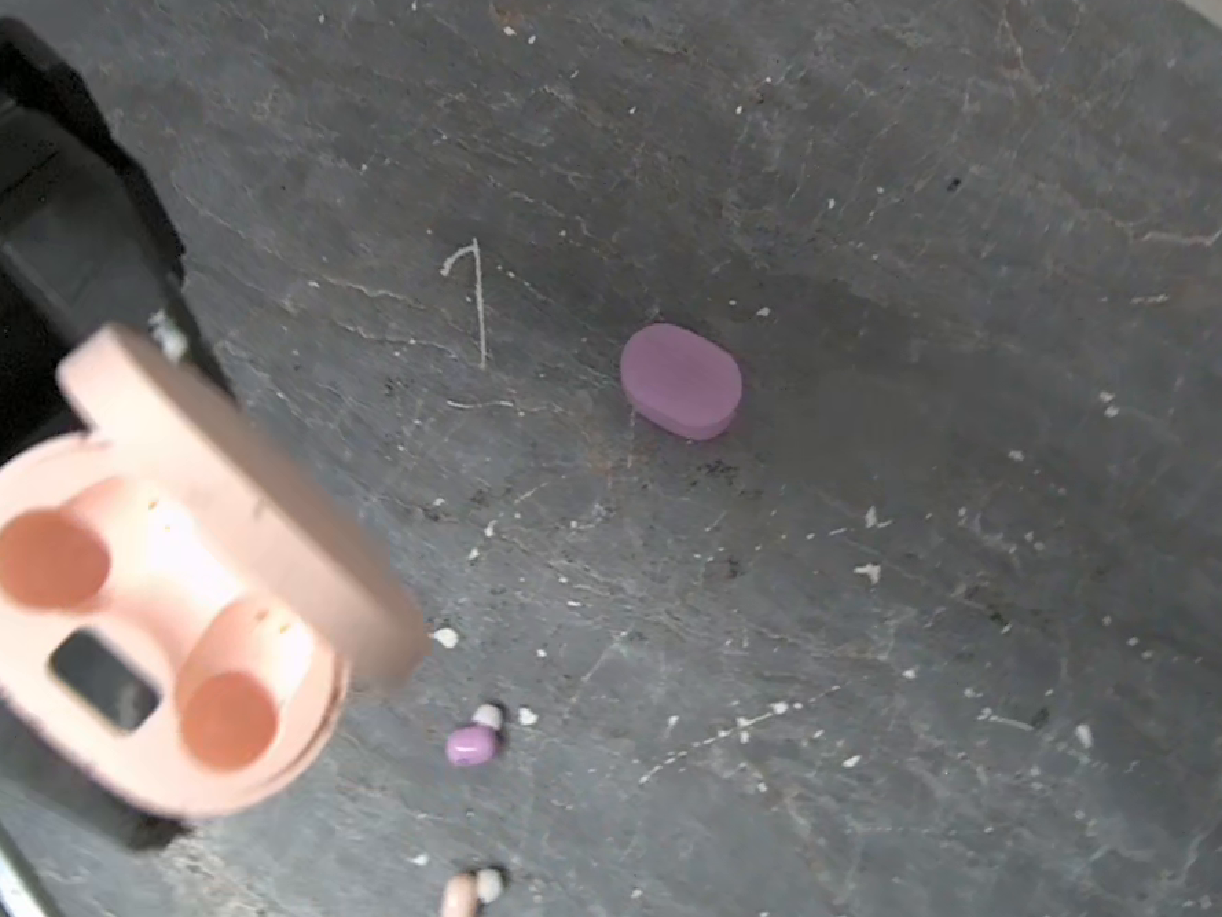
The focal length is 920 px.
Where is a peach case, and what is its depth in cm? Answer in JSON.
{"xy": [151, 532], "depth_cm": 13.8}
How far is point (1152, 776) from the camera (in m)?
0.401
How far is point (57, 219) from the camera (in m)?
0.148
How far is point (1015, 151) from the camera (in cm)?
48.9
